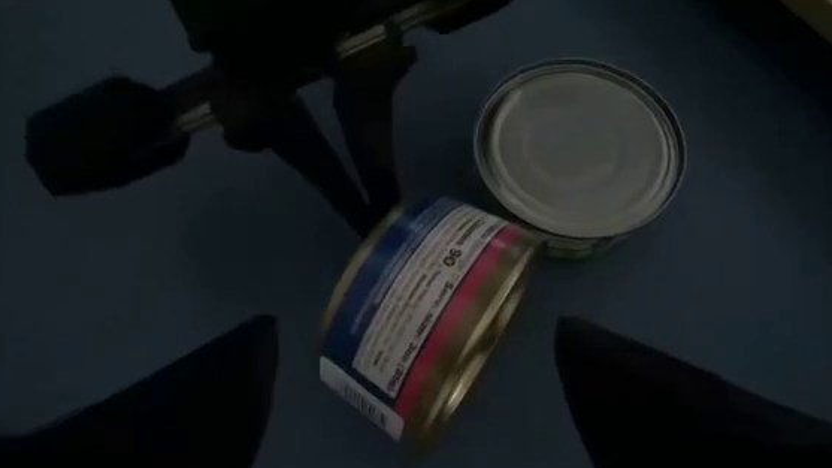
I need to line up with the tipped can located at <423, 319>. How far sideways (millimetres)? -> Close to 5 mm right.
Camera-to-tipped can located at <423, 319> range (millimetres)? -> About 140 mm.
